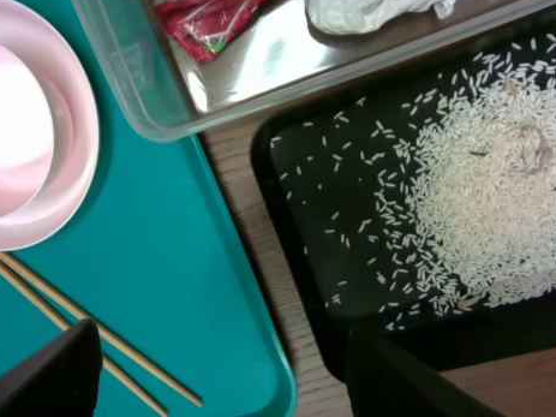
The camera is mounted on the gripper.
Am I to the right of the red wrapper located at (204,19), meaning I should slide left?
Yes.
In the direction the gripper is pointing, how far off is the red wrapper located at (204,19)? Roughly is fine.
21 centimeters.
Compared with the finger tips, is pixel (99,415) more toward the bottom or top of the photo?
Bottom.
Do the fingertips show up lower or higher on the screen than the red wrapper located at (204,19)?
Lower.
